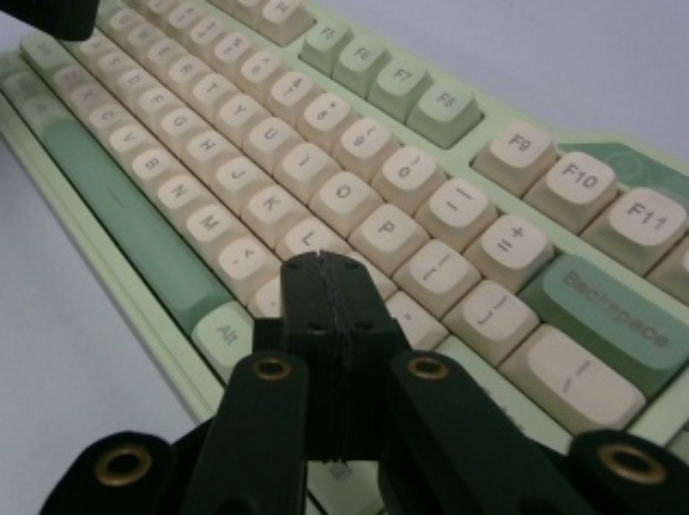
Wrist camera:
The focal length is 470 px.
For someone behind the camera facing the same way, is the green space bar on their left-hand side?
yes
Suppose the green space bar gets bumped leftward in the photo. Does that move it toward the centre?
no
